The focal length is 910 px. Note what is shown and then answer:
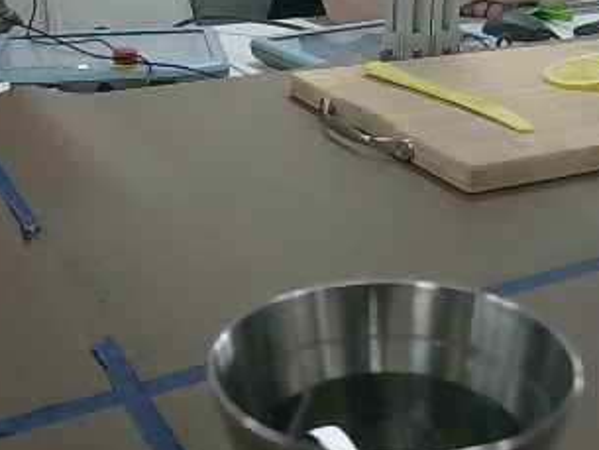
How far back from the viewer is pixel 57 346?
36.7 cm

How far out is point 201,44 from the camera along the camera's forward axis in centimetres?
120.5

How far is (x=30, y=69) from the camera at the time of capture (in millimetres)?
1070

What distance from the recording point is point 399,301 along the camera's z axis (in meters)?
0.24

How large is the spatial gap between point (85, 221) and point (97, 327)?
0.371 ft

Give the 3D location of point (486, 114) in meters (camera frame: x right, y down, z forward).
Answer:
(0.123, -0.072, 0.596)

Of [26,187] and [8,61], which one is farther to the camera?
[8,61]

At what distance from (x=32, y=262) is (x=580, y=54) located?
0.52 m

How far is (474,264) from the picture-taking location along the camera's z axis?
1.439 feet

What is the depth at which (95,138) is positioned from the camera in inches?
24.01

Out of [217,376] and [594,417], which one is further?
[594,417]

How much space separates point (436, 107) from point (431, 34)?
19.9cm

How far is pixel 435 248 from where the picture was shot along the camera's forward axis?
0.46 meters

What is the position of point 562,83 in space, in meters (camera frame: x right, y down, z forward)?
(0.194, -0.105, 0.668)

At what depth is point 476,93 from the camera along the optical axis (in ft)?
2.15

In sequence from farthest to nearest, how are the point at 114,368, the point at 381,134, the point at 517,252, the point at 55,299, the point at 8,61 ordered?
the point at 8,61 > the point at 381,134 > the point at 517,252 > the point at 55,299 > the point at 114,368

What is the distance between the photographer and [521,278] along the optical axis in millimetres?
426

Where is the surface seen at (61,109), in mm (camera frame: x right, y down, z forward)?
(-172, -84, 660)

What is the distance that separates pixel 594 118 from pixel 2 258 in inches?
15.05

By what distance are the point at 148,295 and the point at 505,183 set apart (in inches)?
8.86

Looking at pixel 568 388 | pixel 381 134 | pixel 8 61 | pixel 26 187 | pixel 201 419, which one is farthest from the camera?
pixel 8 61

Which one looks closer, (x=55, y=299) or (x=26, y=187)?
(x=55, y=299)

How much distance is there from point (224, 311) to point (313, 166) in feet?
0.62
